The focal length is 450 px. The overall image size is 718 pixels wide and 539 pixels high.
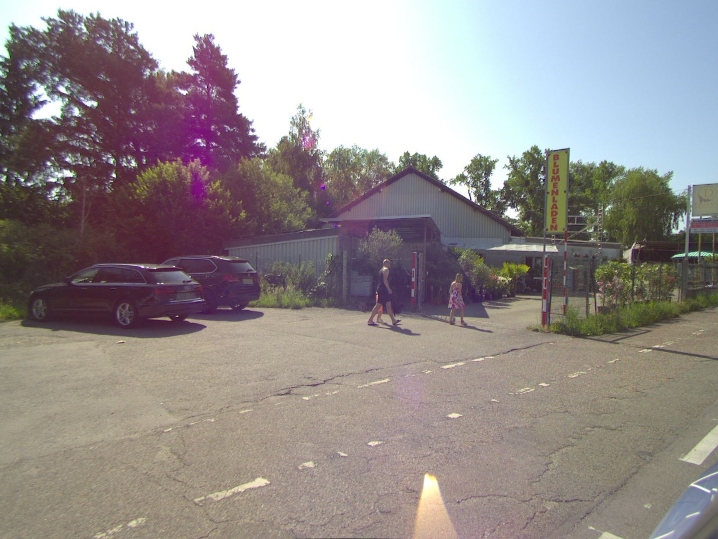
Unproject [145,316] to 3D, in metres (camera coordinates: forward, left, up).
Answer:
(9.96, 4.82, -1.03)

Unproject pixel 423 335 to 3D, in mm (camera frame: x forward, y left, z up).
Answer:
(10205, -1460, -1455)

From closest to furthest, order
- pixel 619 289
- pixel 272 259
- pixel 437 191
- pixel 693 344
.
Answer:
pixel 693 344, pixel 619 289, pixel 272 259, pixel 437 191

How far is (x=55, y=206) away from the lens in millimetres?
26580

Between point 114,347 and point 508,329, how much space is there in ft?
29.1

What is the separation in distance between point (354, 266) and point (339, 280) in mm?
1347

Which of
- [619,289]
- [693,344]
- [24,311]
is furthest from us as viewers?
[619,289]

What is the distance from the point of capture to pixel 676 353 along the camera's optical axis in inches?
329

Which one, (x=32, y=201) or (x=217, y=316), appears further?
(x=32, y=201)

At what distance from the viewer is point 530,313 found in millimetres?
14962

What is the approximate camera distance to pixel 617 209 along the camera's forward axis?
166 ft

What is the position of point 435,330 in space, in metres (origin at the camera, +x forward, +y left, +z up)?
(11.14, -1.91, -1.45)

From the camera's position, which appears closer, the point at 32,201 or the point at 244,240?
the point at 244,240

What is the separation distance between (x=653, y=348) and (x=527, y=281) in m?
19.1

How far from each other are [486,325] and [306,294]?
7.10 m

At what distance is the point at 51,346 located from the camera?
801cm

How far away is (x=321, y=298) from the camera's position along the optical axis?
1712 cm

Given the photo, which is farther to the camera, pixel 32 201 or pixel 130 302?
pixel 32 201

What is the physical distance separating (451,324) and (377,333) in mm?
2885

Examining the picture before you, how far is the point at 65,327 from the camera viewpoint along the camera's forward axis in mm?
10310

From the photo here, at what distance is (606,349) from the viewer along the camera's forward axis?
881cm

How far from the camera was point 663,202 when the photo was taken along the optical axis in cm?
4749

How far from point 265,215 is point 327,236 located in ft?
21.4
